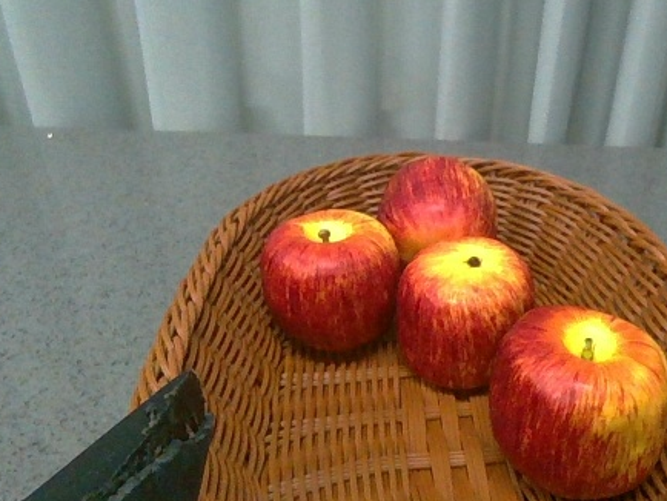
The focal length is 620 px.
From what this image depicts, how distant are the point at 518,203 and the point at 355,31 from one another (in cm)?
30.7

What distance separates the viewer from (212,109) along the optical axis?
26.41 inches

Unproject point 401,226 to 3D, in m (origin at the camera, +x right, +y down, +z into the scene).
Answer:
(0.038, -0.013, 0.332)

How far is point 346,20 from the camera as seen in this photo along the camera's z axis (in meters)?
0.602

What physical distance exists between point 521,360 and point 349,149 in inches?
16.86

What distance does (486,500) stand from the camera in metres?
0.239

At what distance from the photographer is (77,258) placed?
44.3 cm

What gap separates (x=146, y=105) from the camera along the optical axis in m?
0.703

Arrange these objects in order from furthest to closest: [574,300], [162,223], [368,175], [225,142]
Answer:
[225,142], [162,223], [368,175], [574,300]

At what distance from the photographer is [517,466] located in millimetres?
233

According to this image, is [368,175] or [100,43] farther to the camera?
[100,43]

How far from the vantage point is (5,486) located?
0.904 feet

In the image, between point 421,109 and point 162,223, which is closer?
point 162,223

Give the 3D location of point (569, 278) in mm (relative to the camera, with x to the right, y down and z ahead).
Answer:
(139, 17, 350)

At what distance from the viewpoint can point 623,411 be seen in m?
0.201

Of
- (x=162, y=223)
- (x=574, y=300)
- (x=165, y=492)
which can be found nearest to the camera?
(x=165, y=492)

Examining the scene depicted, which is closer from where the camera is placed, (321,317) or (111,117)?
(321,317)

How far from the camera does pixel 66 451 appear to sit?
0.291 m

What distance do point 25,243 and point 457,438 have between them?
35.2cm

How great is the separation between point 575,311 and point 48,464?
9.41 inches

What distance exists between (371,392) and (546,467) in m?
0.099

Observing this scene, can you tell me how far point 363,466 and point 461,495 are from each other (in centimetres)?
4.3

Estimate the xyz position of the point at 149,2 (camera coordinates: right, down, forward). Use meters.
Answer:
(-0.176, -0.240, 0.611)
